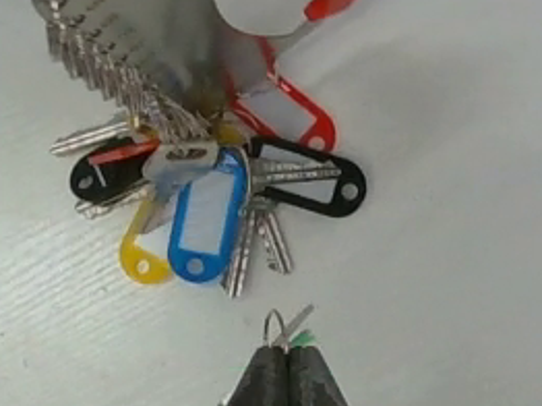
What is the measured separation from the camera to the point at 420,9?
1.016 ft

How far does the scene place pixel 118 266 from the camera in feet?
0.99

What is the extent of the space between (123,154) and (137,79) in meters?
0.08

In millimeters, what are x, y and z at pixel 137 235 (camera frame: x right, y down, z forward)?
(-49, 12, 303)

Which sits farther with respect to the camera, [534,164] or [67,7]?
[534,164]

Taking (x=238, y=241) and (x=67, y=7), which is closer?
(x=67, y=7)

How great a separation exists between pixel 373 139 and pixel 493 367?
93mm

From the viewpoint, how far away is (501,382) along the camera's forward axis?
27.8 centimetres

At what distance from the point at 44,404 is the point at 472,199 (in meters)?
0.17

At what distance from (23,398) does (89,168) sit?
0.09 metres

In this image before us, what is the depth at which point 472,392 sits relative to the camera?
279 millimetres

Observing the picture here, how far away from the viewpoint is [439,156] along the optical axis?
0.975 ft

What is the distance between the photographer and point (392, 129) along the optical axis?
0.30 m

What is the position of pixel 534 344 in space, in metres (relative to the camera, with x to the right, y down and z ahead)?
(0.093, 0.050, 0.280)

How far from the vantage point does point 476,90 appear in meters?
0.30

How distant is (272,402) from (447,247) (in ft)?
0.63

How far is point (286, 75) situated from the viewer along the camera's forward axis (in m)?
0.31

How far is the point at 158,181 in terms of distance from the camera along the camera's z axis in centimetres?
28.7

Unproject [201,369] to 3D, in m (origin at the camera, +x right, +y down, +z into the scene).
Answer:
(-0.025, 0.061, 0.291)

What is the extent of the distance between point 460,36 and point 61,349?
18.9 centimetres
